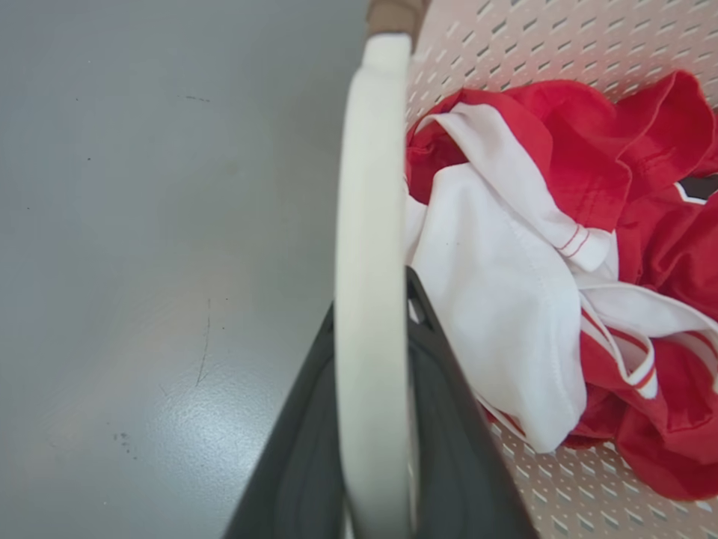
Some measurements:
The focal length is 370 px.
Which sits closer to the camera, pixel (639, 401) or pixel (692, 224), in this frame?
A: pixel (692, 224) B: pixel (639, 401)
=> B
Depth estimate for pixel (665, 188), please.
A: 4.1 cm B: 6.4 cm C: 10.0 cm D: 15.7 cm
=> D
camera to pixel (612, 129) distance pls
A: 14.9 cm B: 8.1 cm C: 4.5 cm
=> A
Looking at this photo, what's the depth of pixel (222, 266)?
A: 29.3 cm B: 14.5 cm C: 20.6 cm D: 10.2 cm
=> C
